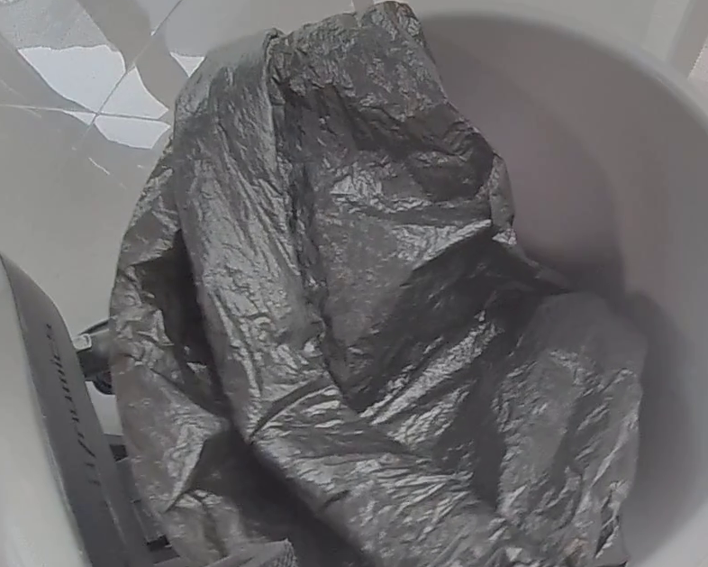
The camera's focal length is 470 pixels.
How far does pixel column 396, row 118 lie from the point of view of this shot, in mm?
Depth: 163mm.

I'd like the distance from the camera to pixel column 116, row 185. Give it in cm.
Its depth is about 53.0cm.

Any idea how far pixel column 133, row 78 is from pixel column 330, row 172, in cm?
I get 55.9cm.

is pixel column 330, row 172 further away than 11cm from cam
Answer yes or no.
yes

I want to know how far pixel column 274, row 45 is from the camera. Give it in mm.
It's roughly 176mm from the lens.

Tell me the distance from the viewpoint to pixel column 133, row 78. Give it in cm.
That's 59.8cm.

